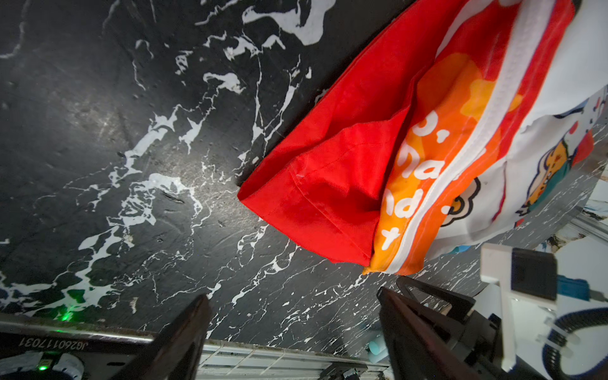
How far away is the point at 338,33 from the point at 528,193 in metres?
0.222

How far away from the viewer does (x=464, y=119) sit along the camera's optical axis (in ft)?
0.437

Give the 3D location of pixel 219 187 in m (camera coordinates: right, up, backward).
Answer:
(-0.060, -0.001, -0.163)

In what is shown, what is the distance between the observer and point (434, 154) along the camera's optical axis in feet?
0.496

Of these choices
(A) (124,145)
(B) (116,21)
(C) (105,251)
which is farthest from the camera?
(C) (105,251)

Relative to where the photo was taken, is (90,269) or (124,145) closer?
(124,145)

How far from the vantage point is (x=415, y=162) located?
16.3 centimetres

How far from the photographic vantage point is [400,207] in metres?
0.189

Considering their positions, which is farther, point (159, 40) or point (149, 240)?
point (149, 240)

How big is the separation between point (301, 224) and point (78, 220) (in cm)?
15.3

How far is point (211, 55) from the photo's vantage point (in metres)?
0.120

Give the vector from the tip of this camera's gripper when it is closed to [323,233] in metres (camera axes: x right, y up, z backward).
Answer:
(0.023, 0.012, -0.091)

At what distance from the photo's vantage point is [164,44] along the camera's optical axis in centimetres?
11.1

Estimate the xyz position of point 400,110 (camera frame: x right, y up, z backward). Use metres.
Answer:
(0.077, 0.053, -0.160)

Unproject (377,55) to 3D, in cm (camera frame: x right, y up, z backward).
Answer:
(5.7, 8.7, -15.0)

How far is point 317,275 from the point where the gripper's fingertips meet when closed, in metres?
0.190

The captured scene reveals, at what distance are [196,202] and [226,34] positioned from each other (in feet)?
0.353

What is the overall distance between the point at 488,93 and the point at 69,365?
1.220 ft

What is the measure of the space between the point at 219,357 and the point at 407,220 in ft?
0.992

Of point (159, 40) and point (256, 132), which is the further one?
point (256, 132)

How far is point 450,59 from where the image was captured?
0.457ft

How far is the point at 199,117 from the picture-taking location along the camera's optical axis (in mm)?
134

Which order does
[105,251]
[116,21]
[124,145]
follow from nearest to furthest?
[116,21]
[124,145]
[105,251]

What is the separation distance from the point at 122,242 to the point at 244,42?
157 millimetres

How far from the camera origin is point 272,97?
0.470 ft

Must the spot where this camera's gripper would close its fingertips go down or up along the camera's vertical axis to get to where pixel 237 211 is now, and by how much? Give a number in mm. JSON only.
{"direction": "up", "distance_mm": 30}

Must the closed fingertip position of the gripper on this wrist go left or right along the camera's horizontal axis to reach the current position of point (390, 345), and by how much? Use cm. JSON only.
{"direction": "right", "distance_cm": 3.8}
